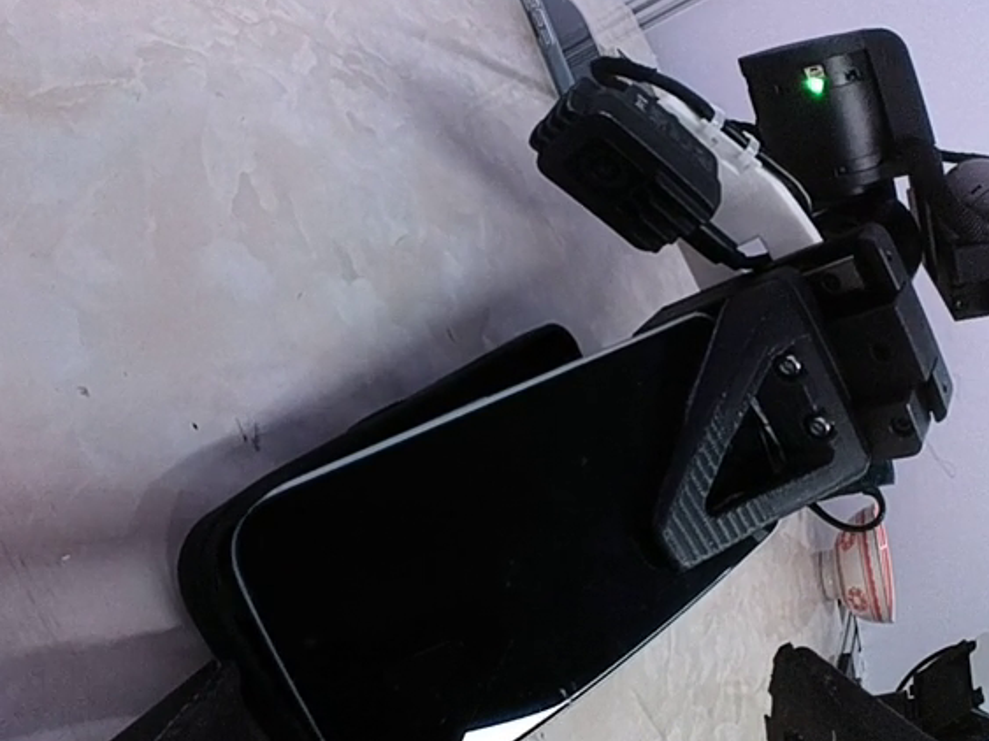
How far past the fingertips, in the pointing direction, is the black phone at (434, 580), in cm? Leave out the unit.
2.4
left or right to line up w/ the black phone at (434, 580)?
left
